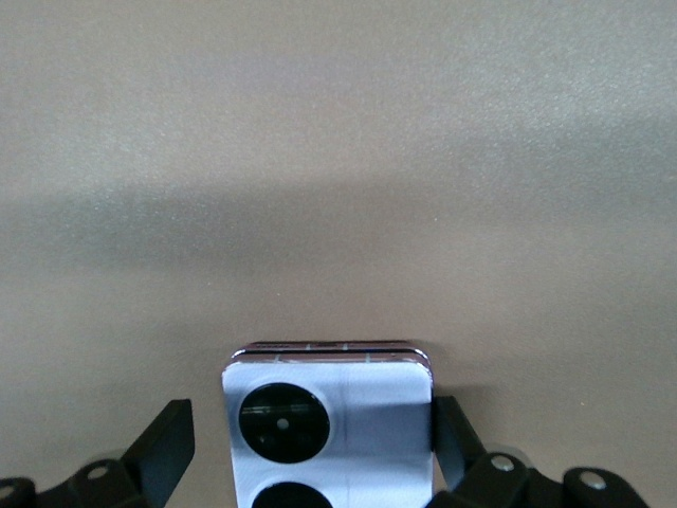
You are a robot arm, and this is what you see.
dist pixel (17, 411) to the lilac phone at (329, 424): 138 mm.
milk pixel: No milk visible.
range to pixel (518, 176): 134 mm.
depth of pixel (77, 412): 169 mm.
